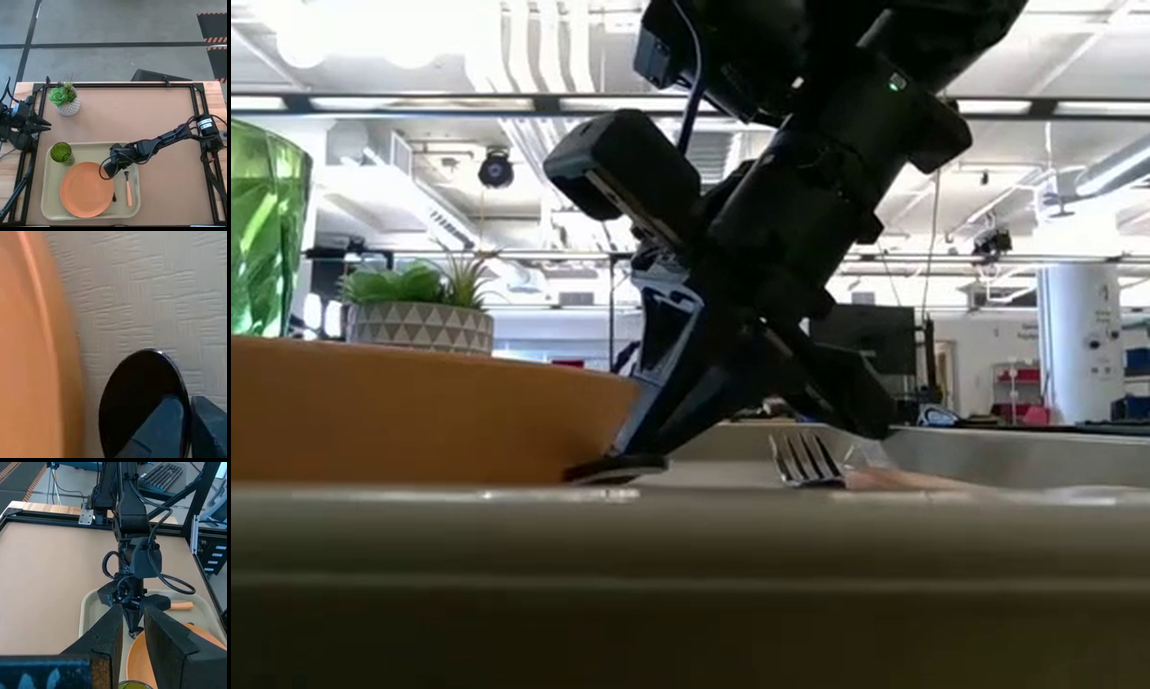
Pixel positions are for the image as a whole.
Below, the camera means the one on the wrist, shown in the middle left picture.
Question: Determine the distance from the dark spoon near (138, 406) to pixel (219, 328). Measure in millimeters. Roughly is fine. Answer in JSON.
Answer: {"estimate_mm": 38}

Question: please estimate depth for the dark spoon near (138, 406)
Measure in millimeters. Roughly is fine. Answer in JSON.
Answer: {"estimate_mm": 119}

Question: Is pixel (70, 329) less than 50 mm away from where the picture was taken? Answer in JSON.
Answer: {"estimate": false}

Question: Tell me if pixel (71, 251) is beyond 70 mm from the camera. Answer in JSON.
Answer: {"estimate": true}

